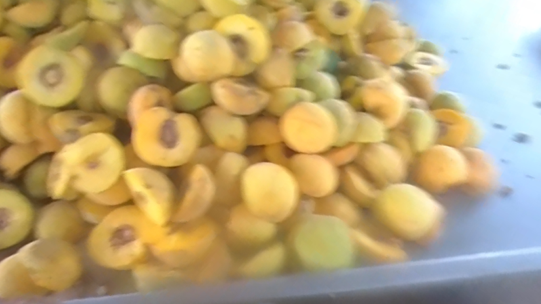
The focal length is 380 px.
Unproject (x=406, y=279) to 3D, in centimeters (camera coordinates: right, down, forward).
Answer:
(15.0, 14.0, 42.6)

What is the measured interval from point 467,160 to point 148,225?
0.428 m

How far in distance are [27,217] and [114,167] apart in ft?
0.450

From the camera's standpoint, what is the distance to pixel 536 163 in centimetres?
60.2

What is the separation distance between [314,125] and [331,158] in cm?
7.1

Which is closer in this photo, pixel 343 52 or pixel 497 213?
pixel 497 213

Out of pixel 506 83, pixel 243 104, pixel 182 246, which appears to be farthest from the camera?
pixel 506 83

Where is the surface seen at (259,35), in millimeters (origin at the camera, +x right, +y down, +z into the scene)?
(-14, -144, 472)

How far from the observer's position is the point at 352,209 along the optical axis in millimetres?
496

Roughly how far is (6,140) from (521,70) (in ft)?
2.962

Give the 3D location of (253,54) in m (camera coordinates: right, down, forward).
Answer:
(-0.022, -0.122, 0.481)

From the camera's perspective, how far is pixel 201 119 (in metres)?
0.455

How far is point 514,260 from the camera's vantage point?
42.9 centimetres

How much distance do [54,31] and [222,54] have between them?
302 millimetres

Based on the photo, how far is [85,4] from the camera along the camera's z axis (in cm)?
53.5

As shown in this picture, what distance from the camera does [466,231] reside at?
0.504 m

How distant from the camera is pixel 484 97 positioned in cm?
70.1

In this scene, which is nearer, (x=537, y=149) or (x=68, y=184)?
(x=68, y=184)

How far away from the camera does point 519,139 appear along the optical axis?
0.641 meters

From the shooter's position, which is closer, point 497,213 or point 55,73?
point 55,73

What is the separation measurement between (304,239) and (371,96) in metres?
0.223

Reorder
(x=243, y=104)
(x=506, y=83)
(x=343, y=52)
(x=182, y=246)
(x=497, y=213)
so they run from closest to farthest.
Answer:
1. (x=182, y=246)
2. (x=243, y=104)
3. (x=497, y=213)
4. (x=343, y=52)
5. (x=506, y=83)

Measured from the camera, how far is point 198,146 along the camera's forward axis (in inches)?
18.15
